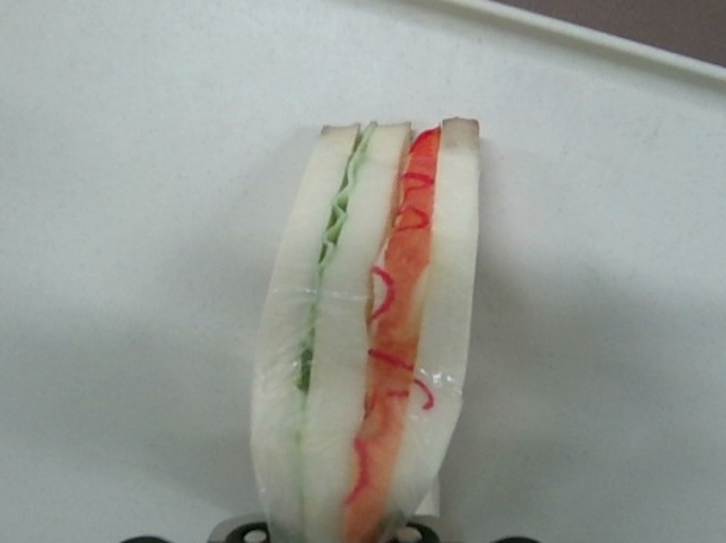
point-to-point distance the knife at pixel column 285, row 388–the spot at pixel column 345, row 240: not in view
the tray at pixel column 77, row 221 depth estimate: 213 millimeters
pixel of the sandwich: column 369, row 364
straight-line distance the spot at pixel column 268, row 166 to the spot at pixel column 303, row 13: 49 millimeters
